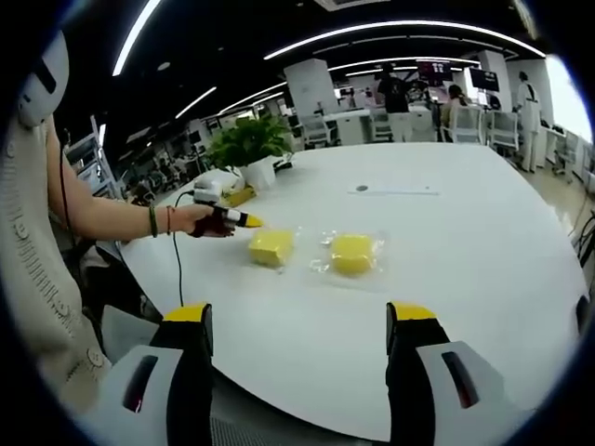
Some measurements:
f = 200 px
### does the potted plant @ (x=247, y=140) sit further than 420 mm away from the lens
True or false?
true

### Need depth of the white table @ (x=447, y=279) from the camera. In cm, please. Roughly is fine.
about 26 cm

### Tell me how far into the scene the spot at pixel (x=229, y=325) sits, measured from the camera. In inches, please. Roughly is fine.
about 12 in

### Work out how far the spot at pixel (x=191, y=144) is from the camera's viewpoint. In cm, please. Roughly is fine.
about 493 cm

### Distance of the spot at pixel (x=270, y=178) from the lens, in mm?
about 846 mm

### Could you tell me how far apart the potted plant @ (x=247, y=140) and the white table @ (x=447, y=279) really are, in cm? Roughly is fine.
about 77 cm

